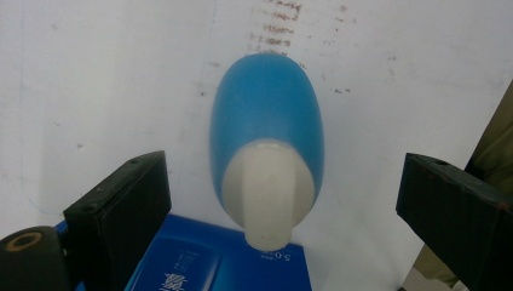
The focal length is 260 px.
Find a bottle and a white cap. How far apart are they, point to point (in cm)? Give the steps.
Bottle: at (266, 124), depth ≈ 10.4 cm
White cap: at (267, 180), depth ≈ 8.6 cm
Gap in the image plane ≈ 2.0 cm
Depth gap = 10.4 - 8.6 = 1.8 cm
Distance = sqrt(gap in the image plane^2 + depth gap^2) = sqrt(2.0^2 + 1.8^2) = 2.7 cm
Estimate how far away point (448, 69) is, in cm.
26.2
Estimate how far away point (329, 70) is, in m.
0.26
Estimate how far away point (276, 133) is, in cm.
10.3
